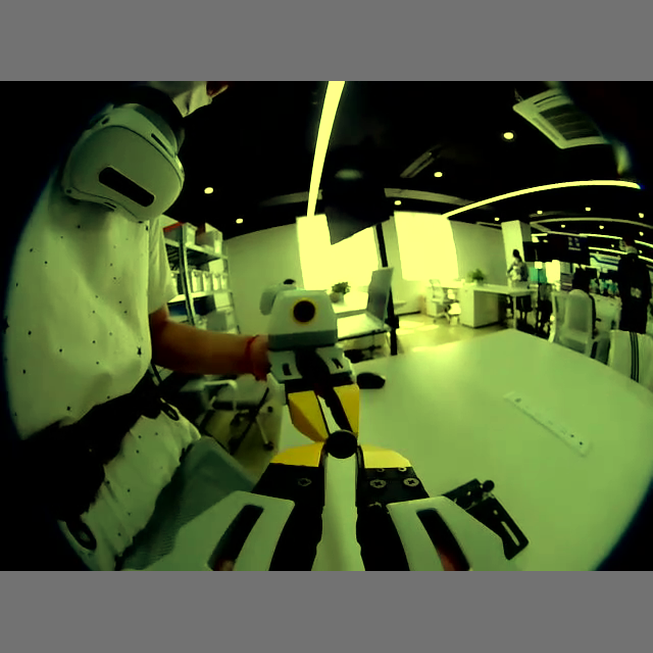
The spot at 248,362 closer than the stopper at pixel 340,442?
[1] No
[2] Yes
[1] No

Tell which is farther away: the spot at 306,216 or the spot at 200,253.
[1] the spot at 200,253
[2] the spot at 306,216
[2] the spot at 306,216

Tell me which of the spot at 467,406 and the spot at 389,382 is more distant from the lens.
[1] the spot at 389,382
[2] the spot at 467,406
[1] the spot at 389,382

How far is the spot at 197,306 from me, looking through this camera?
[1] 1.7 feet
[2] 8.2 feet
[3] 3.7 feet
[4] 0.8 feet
[2] 8.2 feet

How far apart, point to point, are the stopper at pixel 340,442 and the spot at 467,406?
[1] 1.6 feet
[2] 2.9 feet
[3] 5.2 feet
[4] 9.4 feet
[1] 1.6 feet

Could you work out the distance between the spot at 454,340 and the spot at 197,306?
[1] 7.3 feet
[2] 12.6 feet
[2] 12.6 feet

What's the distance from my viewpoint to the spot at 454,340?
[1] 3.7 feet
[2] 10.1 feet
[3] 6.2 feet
[2] 10.1 feet

